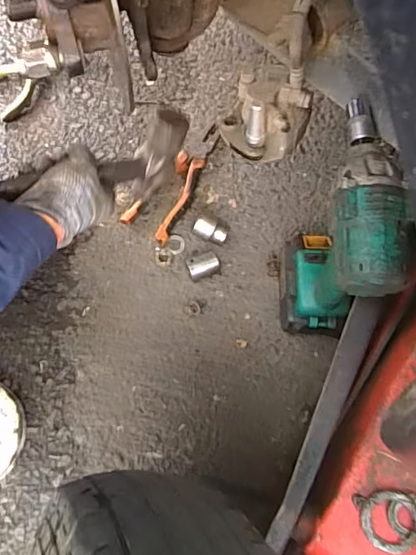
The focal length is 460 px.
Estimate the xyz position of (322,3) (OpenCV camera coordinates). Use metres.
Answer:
(0.096, -0.230, 0.377)

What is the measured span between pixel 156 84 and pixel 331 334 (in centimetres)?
44.5

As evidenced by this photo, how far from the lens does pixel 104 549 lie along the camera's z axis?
0.694 feet

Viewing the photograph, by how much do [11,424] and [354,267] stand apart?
41.7cm

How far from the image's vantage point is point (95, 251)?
1.986 ft

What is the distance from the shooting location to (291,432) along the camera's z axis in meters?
0.548

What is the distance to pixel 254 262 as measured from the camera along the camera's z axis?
0.611m

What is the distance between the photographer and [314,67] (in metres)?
0.429

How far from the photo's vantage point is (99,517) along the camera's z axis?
23.5 cm

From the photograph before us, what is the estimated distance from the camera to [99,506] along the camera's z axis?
0.805 feet

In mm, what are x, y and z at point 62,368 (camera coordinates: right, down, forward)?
(-179, 110, 561)

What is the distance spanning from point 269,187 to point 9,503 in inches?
19.92

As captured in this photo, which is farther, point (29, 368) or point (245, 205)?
point (245, 205)

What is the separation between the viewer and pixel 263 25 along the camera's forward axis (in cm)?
42.2

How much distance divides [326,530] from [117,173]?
38.5 centimetres

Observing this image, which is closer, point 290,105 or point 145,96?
point 290,105

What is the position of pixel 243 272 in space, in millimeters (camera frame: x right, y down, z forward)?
(46, -8, 606)

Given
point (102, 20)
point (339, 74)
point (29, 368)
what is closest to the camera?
point (102, 20)

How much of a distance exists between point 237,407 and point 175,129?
329 mm

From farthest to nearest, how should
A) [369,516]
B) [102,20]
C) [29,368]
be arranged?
[29,368] > [369,516] > [102,20]

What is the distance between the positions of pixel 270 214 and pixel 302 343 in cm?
17.9

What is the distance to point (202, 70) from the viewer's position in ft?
2.283

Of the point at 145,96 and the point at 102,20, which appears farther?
the point at 145,96
